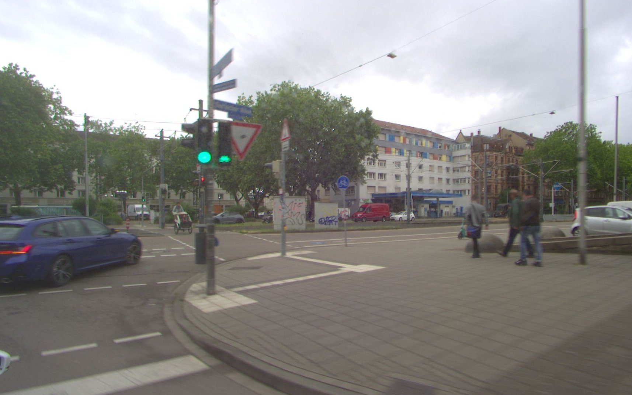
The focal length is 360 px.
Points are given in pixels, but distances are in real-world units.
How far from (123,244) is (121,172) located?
60.3 meters

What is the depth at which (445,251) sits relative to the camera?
1255cm

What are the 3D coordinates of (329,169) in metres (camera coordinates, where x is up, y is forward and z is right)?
(4.02, 53.82, 2.12)

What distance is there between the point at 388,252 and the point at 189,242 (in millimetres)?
9255

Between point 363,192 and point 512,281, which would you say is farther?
point 363,192

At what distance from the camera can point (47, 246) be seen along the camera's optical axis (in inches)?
298

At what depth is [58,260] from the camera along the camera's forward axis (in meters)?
7.84

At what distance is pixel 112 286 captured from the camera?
309 inches

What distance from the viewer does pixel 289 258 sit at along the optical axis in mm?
11727

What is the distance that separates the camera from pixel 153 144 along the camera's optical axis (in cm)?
7060

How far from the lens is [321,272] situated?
8.98m

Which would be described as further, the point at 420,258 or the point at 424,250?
the point at 424,250

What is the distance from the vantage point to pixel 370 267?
29.9 ft

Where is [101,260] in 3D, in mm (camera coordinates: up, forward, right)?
(-1541, 9283, -5373)

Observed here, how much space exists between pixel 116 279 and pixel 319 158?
5371 cm

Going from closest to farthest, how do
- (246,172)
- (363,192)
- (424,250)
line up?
(424,250), (246,172), (363,192)

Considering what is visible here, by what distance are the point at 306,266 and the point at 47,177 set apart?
70.6 m

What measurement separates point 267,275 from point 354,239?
35.1 ft

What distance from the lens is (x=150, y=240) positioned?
1746 cm

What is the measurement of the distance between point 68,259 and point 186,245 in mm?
7801

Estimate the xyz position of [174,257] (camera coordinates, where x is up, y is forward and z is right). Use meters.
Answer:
(-1.92, 12.15, -4.67)

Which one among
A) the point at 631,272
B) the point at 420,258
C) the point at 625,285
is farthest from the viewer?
the point at 420,258

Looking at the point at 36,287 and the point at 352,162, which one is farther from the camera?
the point at 352,162
